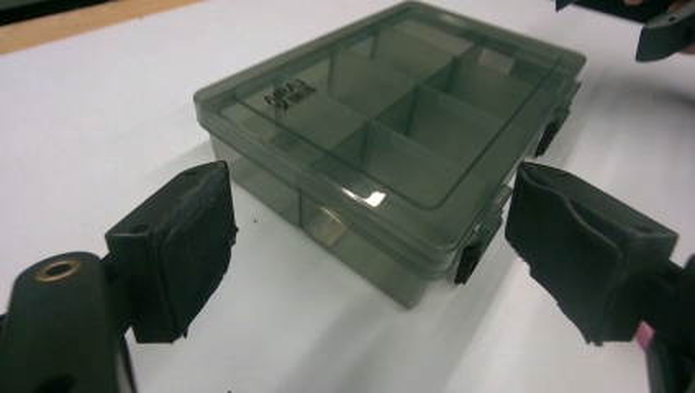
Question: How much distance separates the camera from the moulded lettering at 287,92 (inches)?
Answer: 6.9

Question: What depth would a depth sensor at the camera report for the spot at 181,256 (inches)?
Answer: 2.9

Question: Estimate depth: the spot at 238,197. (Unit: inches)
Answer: 7.3

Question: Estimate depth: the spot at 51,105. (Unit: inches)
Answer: 8.7

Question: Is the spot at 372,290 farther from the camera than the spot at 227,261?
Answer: Yes

